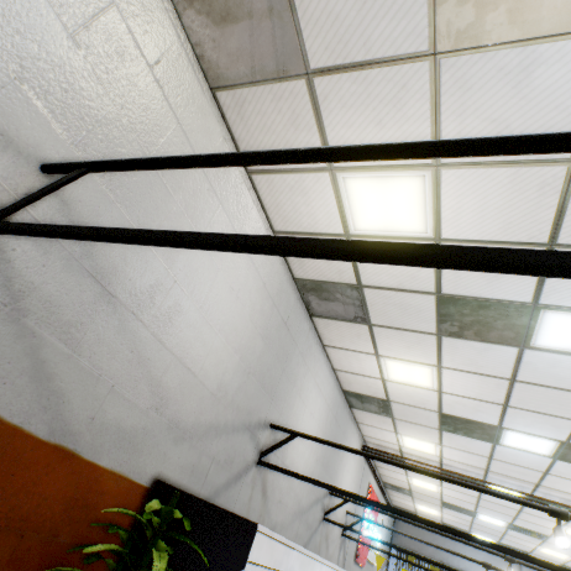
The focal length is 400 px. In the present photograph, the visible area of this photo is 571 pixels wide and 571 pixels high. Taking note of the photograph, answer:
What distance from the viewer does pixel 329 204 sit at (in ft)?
12.8

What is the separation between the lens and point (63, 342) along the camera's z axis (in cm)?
229

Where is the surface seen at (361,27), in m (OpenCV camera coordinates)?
(0.49, -1.68, 2.50)

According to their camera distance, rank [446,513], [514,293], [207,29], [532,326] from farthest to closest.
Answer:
1. [446,513]
2. [532,326]
3. [514,293]
4. [207,29]

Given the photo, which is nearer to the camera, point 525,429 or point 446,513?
point 525,429

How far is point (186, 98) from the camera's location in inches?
118

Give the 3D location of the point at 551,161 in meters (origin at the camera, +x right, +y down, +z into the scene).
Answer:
(1.88, -0.89, 2.87)

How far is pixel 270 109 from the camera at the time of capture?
3.22m

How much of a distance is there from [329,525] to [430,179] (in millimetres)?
7325

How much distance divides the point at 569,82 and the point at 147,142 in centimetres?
271

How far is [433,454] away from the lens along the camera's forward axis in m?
9.23

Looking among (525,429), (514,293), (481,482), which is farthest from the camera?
(481,482)

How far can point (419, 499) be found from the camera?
13613mm

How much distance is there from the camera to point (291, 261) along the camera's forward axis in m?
4.93

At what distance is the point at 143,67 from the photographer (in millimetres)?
2571

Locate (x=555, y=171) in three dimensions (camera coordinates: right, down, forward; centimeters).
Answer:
(194, -84, 292)

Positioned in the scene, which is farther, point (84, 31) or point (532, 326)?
point (532, 326)

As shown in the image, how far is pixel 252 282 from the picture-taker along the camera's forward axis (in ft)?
14.0

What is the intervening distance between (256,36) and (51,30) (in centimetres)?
137

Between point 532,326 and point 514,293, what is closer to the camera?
point 514,293

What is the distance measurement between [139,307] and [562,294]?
3841 mm

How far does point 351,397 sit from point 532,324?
430 cm

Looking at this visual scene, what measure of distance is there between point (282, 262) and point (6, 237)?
3285 millimetres
